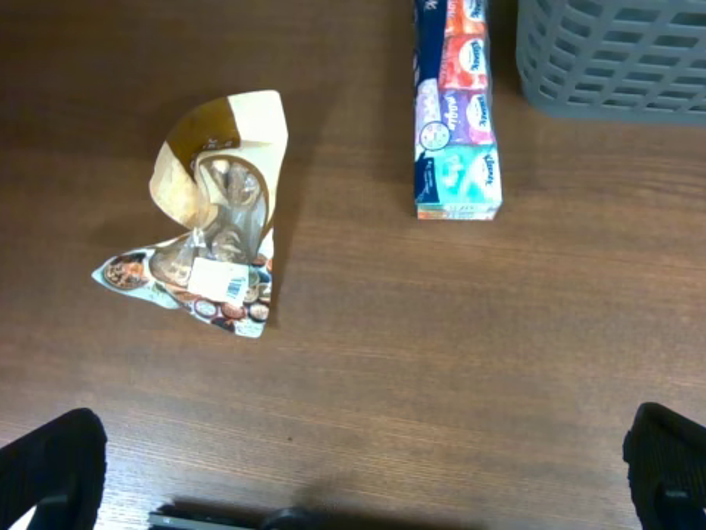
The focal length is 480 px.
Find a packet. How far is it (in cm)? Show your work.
Pixel: (202, 273)
Edge pixels: (175, 308), (252, 92)
Span in the image = sqrt((252 - 175)^2 + (308 - 92)^2) = 229 px
Real span: about 19.8 cm
Distance from the camera = focal length * real span / span in the image = 480 * 19.8 / 229 = 41.5 cm
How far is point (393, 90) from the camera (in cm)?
48.6
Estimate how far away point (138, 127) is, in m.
0.495
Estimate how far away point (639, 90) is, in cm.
40.0
